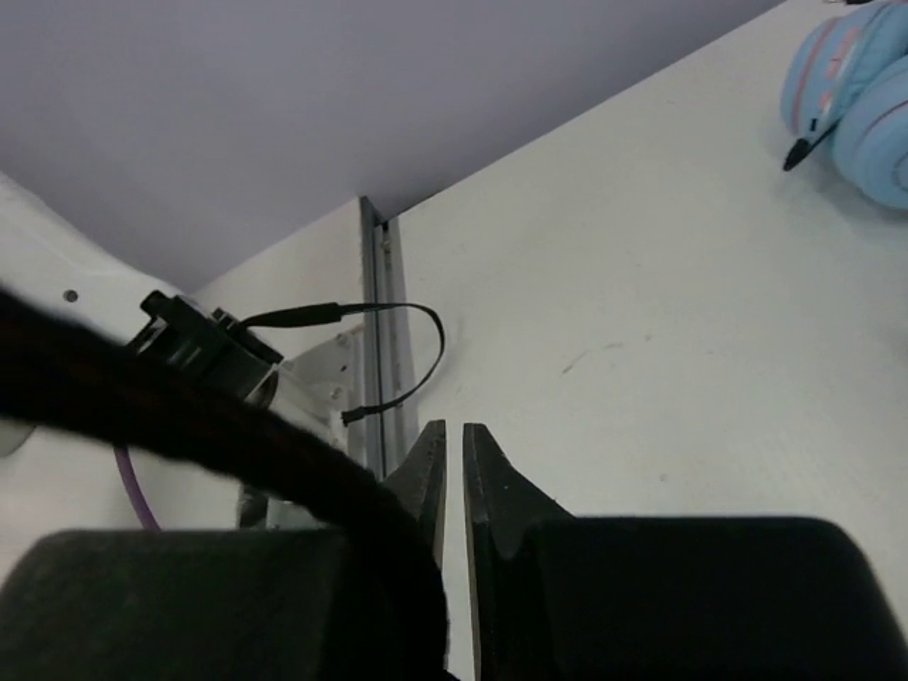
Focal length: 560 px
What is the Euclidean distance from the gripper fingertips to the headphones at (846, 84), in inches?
12.2in
